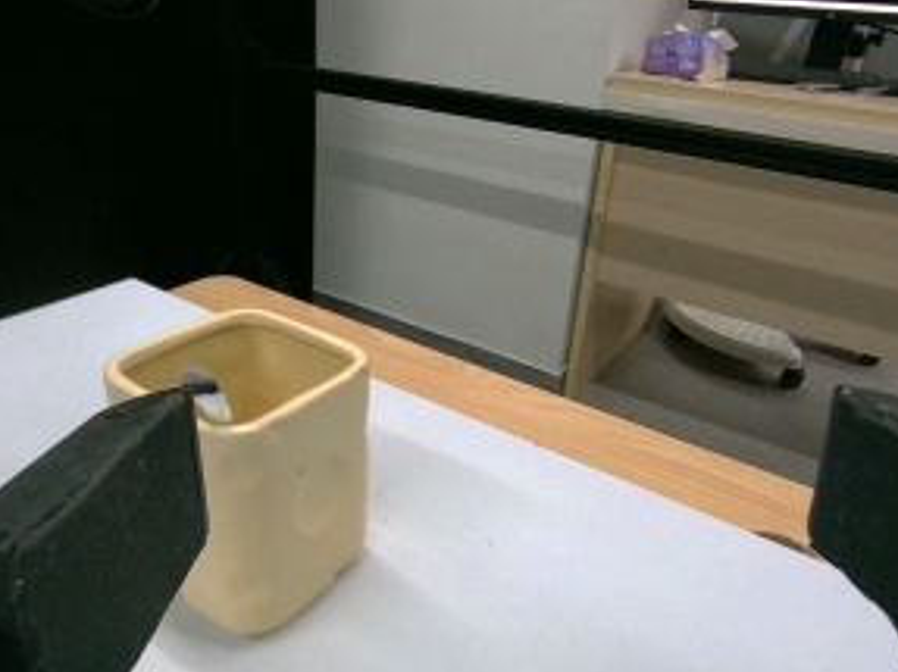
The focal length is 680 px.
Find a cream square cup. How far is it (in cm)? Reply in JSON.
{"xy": [286, 454], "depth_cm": 24.4}
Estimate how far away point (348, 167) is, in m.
1.717
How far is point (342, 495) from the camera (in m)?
0.284
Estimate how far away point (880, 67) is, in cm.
164.0
